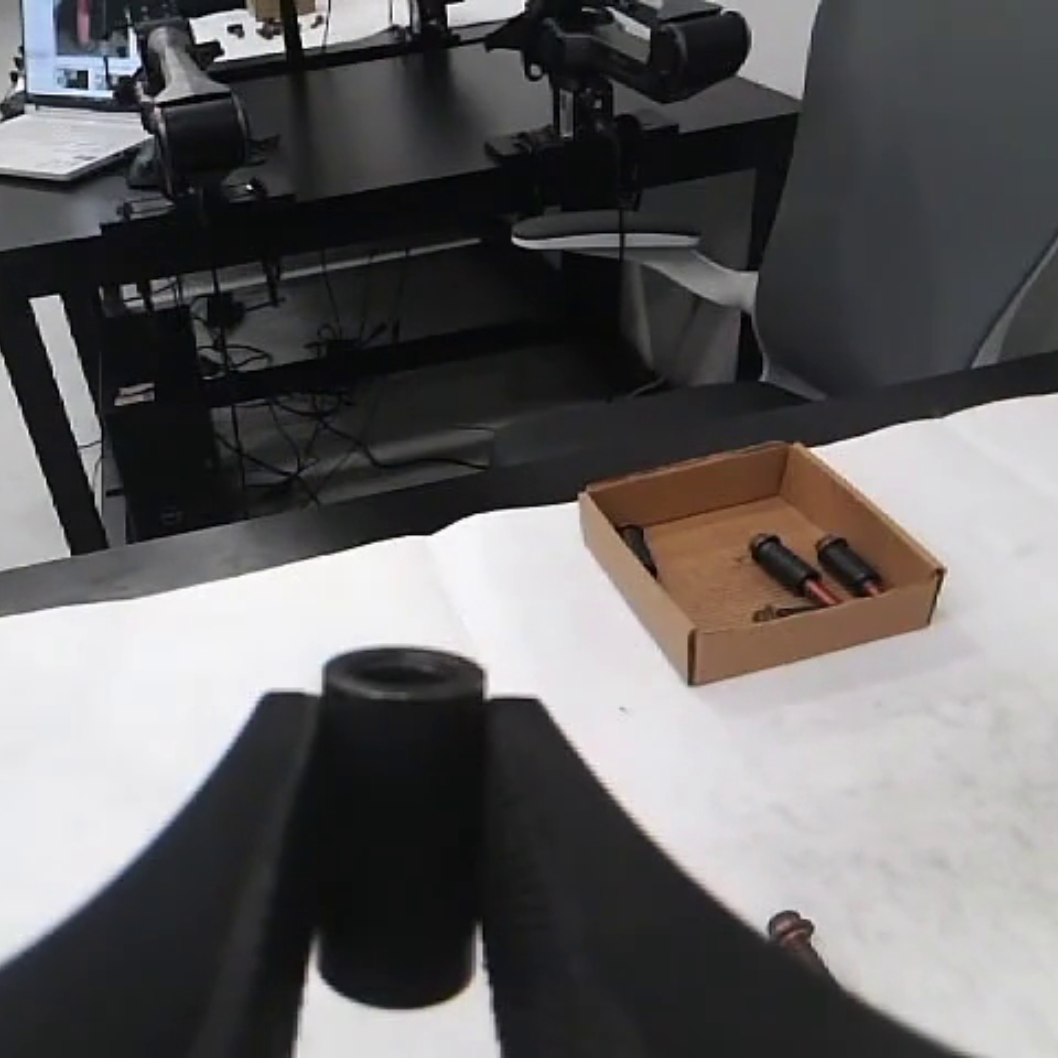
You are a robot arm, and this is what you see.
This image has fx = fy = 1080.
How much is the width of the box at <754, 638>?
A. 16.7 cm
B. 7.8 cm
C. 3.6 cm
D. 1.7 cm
A
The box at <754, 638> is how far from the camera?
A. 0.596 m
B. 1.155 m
A
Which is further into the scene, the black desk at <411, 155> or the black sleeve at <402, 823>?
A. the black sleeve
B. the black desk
B
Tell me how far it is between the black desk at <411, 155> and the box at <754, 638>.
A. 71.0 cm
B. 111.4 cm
B
